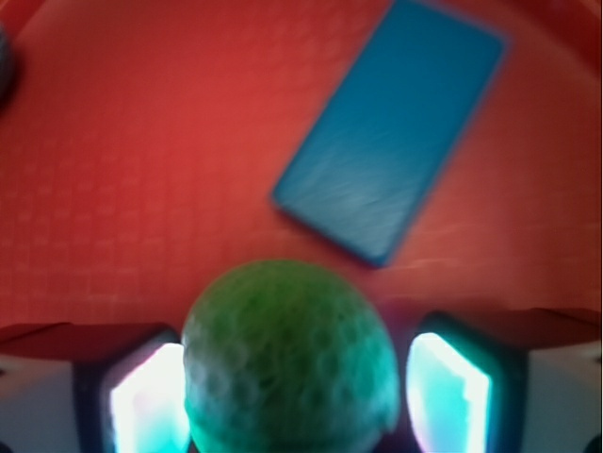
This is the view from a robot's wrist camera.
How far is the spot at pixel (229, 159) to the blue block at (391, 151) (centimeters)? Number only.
4.7
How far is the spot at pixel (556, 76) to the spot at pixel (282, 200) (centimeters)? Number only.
9.1
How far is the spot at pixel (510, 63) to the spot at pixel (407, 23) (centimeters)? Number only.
3.3
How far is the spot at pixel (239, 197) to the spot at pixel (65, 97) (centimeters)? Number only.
7.4
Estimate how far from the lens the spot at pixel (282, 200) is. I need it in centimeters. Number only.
8.5
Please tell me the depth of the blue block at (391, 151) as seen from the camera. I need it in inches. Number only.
3.3
